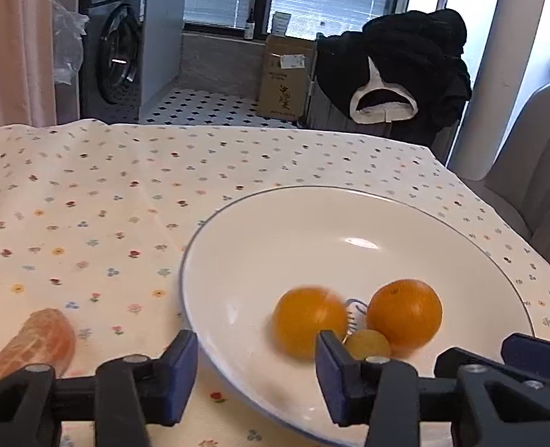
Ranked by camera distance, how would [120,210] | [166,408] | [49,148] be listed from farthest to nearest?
1. [49,148]
2. [120,210]
3. [166,408]

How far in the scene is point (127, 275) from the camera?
268 mm

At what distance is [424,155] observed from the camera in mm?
523

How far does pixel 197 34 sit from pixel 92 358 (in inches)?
104.51

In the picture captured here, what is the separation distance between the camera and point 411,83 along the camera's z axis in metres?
1.094

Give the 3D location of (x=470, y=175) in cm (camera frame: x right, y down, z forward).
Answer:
(58.7, -14.6, 125.3)

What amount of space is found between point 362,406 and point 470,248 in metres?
0.226

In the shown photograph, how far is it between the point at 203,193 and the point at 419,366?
0.704 ft

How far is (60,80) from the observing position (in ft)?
4.238

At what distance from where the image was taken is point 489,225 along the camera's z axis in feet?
1.311

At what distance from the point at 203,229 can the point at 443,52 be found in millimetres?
1091

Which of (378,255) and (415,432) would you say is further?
(378,255)

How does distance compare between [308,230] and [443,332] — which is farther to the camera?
[308,230]

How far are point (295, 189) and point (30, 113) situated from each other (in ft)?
3.469

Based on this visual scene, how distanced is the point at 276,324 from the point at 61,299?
0.412 feet

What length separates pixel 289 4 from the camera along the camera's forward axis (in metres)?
2.516

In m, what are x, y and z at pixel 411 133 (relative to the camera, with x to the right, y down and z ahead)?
(0.367, -0.242, 1.152)

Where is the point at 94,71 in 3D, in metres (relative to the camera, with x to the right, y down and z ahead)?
(-0.676, -0.576, 1.525)

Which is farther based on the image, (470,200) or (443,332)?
(470,200)

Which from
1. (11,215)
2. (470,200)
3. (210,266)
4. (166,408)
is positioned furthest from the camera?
(470,200)

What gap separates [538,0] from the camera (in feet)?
3.113

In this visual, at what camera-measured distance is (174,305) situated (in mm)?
256

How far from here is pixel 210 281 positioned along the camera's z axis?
24.0cm
